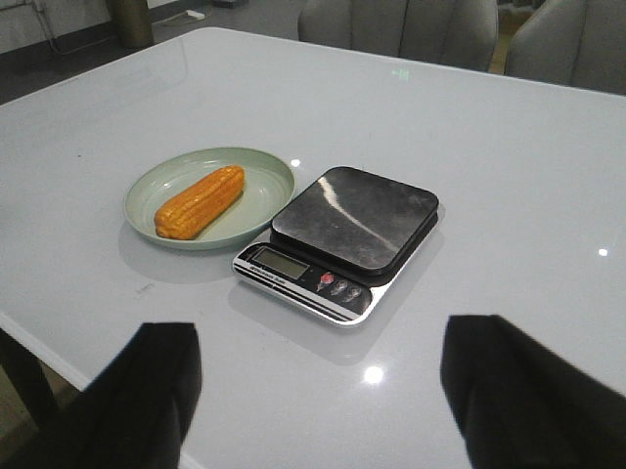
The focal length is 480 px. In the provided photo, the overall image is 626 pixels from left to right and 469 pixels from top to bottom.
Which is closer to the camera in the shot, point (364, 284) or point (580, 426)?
point (580, 426)

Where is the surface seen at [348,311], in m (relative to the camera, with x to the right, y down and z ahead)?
(0.033, 0.075, 0.408)

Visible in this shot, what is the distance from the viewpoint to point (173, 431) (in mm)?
86

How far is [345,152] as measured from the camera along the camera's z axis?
667 millimetres

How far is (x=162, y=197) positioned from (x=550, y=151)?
50.5 cm

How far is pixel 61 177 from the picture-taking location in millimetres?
653

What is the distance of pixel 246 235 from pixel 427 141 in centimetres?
32.5

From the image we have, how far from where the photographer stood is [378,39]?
1.242m

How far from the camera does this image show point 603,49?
0.995 metres

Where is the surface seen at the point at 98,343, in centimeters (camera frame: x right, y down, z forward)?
(-18.5, 10.5, 42.4)

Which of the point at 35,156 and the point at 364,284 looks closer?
the point at 364,284

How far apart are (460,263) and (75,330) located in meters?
0.368

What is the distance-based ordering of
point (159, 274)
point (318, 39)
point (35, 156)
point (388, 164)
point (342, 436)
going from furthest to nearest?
point (318, 39) > point (35, 156) > point (388, 164) > point (159, 274) > point (342, 436)

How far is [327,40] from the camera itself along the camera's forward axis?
1.234 meters

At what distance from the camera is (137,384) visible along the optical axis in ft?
0.281

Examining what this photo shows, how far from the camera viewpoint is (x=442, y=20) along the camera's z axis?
3.708 feet

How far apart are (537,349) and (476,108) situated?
0.727 m

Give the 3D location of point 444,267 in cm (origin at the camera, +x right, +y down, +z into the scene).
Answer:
(13.3, 4.4, 47.7)

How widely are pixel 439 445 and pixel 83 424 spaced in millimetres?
316

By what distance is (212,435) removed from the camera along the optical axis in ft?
1.155

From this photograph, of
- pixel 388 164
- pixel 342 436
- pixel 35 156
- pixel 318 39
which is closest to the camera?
pixel 342 436

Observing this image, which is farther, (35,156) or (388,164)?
(35,156)

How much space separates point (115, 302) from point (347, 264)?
0.738 feet
